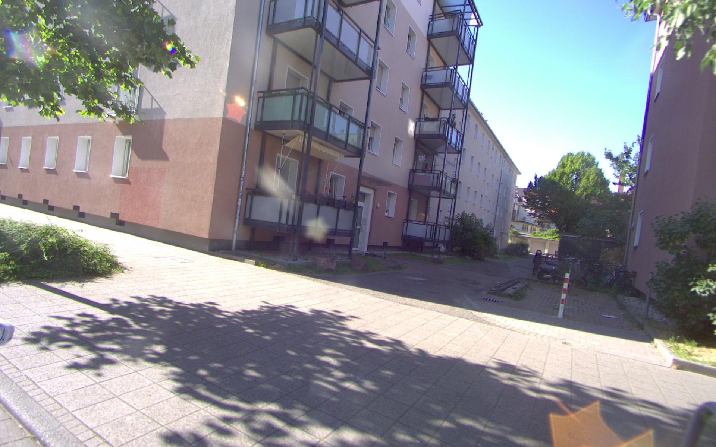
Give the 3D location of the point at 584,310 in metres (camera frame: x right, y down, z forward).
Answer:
(5.66, 1.85, 9.25)

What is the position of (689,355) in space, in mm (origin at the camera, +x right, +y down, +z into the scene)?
(5055, 1795, 5638)

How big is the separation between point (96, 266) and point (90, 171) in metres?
9.40

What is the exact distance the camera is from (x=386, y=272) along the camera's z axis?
12063 mm

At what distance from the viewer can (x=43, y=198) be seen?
51.6 feet

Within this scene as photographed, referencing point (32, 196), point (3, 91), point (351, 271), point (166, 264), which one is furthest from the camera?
point (32, 196)

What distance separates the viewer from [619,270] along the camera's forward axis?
1506cm

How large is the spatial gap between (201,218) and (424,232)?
13.1 metres

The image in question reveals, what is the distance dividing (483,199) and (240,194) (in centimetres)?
3355

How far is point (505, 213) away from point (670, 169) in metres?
43.3

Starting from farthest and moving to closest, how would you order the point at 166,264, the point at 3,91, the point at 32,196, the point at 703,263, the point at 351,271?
the point at 32,196 → the point at 351,271 → the point at 166,264 → the point at 703,263 → the point at 3,91

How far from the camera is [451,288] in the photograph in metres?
10.5

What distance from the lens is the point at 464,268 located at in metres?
18.1

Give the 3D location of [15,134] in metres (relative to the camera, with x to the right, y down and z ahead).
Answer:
(-16.67, -4.60, 17.80)

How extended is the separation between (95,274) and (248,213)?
4991 mm

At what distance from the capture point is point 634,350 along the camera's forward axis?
591 cm

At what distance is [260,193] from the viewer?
1093cm

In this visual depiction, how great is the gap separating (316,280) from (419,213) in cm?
1551

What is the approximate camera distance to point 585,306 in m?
9.93

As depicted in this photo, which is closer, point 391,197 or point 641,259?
point 641,259

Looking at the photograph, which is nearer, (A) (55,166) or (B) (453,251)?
(A) (55,166)

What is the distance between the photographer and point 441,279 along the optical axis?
1219 centimetres

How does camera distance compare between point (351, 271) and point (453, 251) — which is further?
point (453, 251)
